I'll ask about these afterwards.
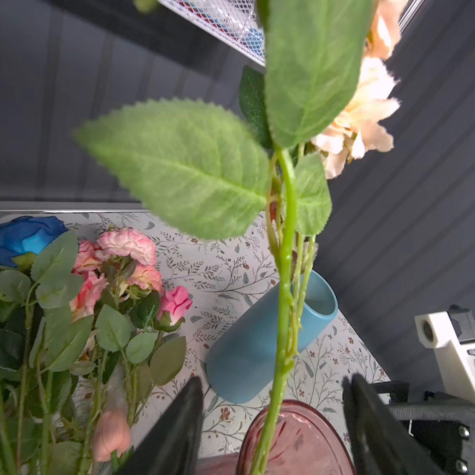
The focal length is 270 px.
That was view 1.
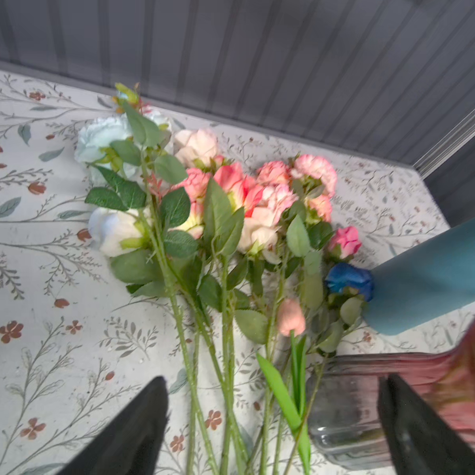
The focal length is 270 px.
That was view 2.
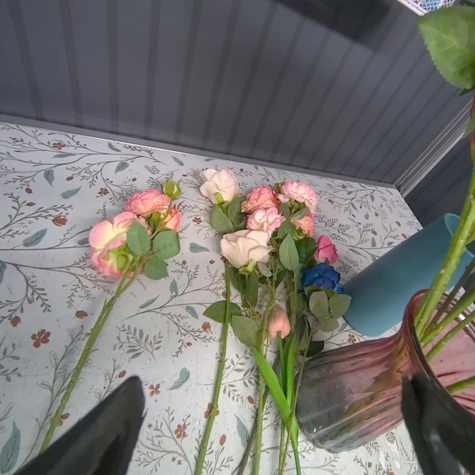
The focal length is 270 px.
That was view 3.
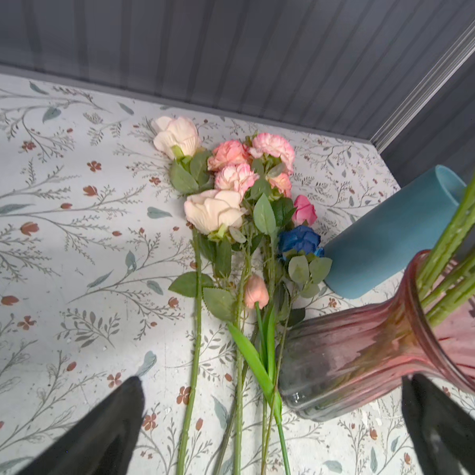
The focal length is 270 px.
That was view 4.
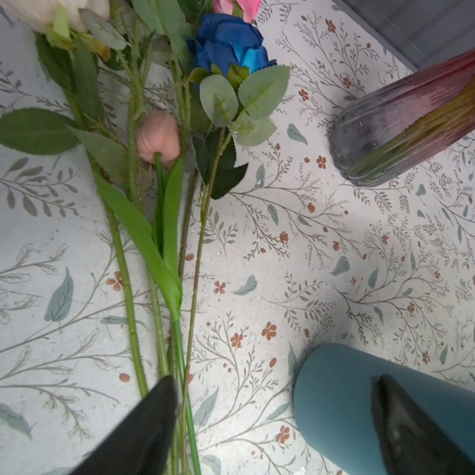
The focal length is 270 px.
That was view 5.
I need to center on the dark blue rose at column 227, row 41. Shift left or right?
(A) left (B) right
(A)

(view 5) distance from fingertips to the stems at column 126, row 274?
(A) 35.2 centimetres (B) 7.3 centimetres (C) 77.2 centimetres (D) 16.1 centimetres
(D)

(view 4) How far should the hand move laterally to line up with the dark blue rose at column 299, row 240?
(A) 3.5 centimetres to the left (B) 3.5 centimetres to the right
(B)

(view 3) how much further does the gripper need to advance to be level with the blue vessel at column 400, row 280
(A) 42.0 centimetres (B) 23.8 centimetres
(B)

